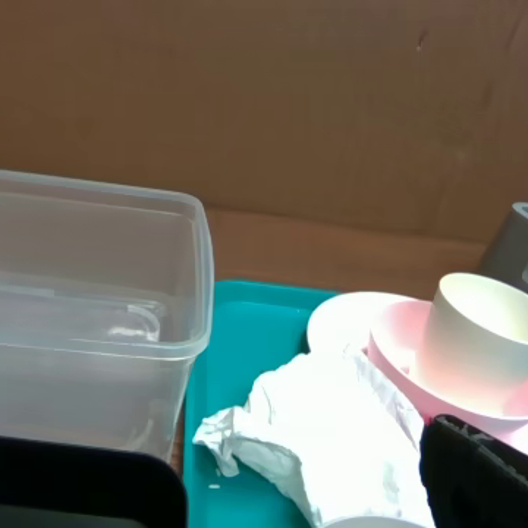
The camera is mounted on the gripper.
**Question:** Nudging the white cup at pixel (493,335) sideways with fingers on its left side in the camera's view: away from the gripper or toward the gripper?
A) toward the gripper
B) away from the gripper
**Answer:** B

**Question:** If the gripper pushed the white cup sideways away from itself, which way would the white cup slide, right or left, from the camera's view?
A) right
B) left
**Answer:** A

